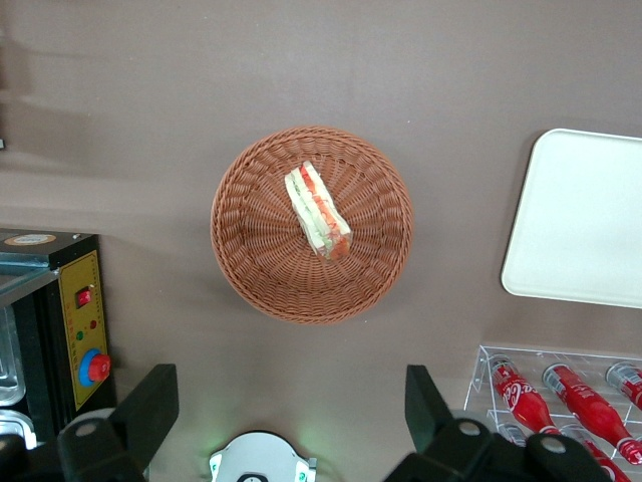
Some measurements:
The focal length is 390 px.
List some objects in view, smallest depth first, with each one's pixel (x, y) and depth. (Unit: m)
- wrapped sandwich: [328, 234]; 0.491 m
- black and yellow machine: [55, 362]; 0.550 m
- red soda bottle: [524, 402]; 0.573 m
- red soda bottle: [590, 408]; 0.586 m
- brown wicker basket: [260, 246]; 0.615 m
- white tray: [577, 234]; 0.618 m
- clear plastic bin: [482, 399]; 0.704 m

